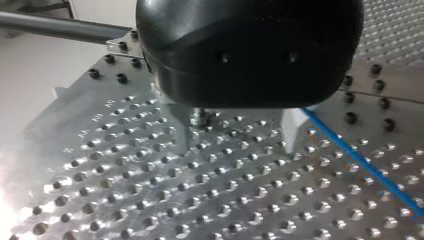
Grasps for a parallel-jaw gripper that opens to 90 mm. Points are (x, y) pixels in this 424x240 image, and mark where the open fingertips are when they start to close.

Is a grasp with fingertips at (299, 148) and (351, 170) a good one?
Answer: No

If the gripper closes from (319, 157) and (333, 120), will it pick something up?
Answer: Yes

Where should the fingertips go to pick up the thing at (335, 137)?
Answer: [[290, 130], [374, 149]]

